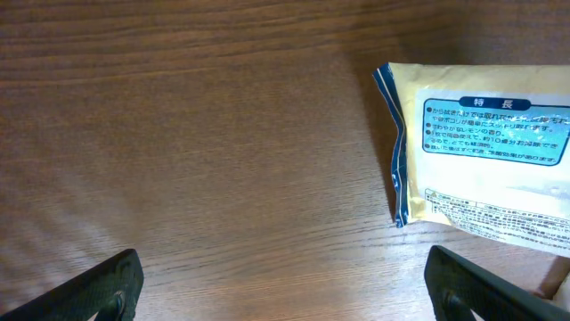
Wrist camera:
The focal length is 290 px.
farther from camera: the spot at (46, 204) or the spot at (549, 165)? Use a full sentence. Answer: Out of the spot at (46, 204) and the spot at (549, 165), the one further from the camera is the spot at (46, 204).
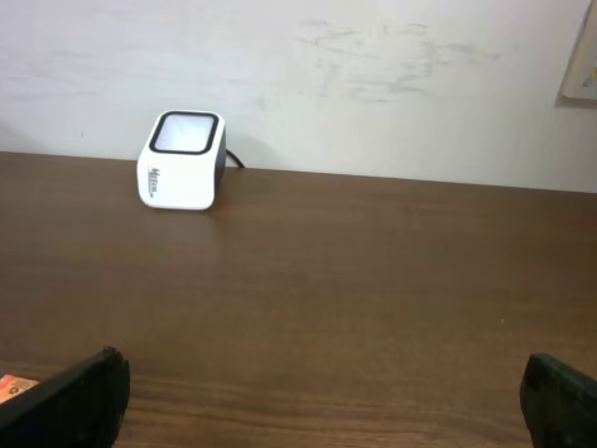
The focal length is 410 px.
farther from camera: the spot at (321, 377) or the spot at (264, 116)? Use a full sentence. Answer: Out of the spot at (321, 377) and the spot at (264, 116), the one further from the camera is the spot at (264, 116).
